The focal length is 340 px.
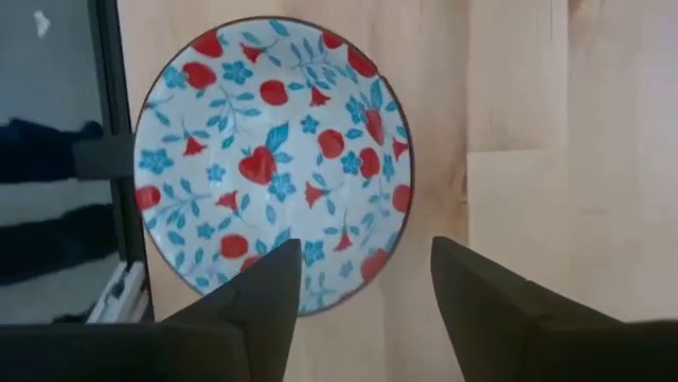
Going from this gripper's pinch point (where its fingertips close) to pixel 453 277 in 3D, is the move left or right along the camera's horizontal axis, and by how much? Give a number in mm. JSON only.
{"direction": "right", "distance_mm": 21}

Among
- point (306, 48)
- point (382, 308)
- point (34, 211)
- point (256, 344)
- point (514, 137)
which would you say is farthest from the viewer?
point (34, 211)

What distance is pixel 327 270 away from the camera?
0.155 m

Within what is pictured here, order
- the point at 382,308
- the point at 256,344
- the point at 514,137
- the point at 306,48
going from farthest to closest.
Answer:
the point at 382,308 > the point at 514,137 > the point at 306,48 > the point at 256,344

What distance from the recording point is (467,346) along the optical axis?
0.274 feet

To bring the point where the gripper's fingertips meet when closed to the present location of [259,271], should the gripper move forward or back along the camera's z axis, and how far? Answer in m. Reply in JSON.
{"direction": "back", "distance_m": 0.031}

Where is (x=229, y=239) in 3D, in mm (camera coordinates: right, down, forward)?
(-54, 23, 174)

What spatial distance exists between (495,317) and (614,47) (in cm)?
15.4

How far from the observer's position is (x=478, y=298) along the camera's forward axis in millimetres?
78

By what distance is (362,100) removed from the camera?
0.144 metres

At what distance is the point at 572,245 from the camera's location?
6.48 inches

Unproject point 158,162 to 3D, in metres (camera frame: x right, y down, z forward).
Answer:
(-0.081, -0.014, 0.156)

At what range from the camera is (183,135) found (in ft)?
0.535

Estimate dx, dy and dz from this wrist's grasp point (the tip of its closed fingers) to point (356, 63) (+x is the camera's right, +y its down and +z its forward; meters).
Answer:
(-0.003, -0.067, 0.019)

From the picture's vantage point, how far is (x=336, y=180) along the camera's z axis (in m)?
0.178

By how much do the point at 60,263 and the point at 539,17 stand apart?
322 millimetres

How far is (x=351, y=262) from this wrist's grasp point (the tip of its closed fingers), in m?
0.039

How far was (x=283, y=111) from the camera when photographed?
0.176 metres

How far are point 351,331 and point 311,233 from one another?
63 millimetres

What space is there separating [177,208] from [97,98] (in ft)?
0.373

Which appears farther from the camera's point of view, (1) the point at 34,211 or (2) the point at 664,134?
(1) the point at 34,211

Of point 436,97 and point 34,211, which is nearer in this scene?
point 436,97

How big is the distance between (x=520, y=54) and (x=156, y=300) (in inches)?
9.98

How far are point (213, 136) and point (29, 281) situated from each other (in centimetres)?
19.2

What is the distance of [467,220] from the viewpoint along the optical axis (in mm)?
175

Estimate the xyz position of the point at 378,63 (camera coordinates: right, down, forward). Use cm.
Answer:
(2.2, -6.7, 17.7)

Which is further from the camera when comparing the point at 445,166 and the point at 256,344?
the point at 445,166
